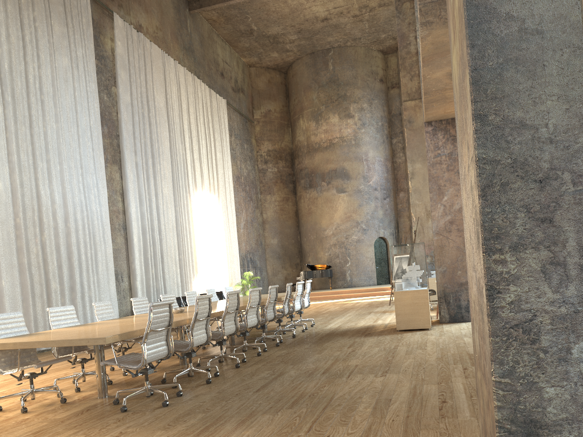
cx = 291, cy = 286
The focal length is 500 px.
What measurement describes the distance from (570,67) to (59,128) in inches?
447

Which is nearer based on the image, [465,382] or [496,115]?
[496,115]

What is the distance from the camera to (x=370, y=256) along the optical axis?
2354 cm

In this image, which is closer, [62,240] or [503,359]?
[503,359]

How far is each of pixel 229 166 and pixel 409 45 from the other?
8.33 metres

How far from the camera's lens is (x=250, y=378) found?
591 centimetres

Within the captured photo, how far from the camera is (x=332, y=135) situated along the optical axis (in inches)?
924

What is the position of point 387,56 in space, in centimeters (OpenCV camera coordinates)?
(471, -1129, 2454)

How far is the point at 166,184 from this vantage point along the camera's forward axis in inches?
612

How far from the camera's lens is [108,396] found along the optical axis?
18.2ft

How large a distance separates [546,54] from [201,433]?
3.29m

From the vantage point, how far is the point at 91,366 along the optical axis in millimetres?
7932

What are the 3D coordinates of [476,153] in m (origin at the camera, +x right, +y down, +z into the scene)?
(0.79, -0.57, 2.14)

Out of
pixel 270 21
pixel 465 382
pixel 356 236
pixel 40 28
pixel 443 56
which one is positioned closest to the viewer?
pixel 465 382

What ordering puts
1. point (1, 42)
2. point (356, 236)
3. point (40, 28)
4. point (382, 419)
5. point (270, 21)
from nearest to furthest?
point (382, 419)
point (1, 42)
point (40, 28)
point (270, 21)
point (356, 236)

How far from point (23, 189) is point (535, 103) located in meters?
10.3

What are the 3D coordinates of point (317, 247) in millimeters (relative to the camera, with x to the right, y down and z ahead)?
(1282, -1885, 24237)

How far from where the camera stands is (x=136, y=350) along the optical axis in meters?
9.39

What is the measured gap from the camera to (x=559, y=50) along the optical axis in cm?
203

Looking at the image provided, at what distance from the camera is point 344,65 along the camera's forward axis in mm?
23288

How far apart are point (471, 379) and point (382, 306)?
9978 mm

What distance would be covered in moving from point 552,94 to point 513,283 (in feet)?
2.59

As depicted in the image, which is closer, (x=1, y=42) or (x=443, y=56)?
(x=443, y=56)
